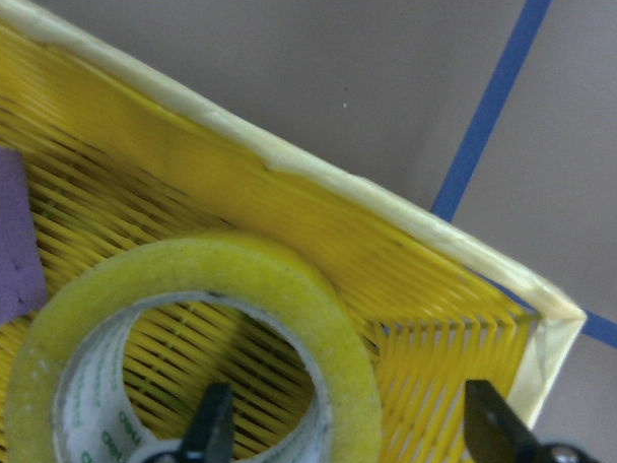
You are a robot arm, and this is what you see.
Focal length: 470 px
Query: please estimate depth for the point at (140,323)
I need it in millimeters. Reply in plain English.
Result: Estimated at 183 millimetres.
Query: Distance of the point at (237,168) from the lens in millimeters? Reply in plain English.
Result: Looks like 143 millimetres.
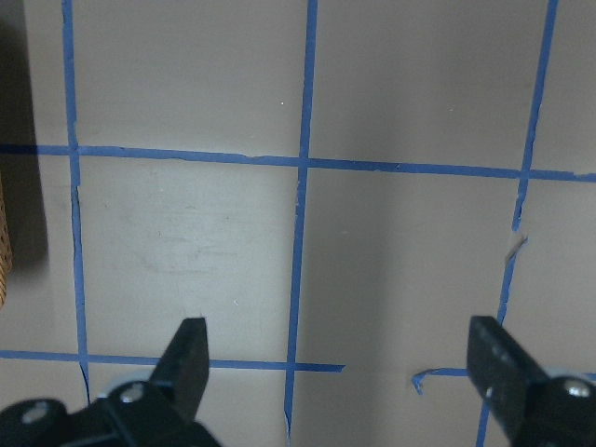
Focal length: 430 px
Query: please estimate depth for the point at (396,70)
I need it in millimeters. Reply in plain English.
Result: Estimated at 450 millimetres.
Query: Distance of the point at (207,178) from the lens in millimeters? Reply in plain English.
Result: Looks like 460 millimetres.
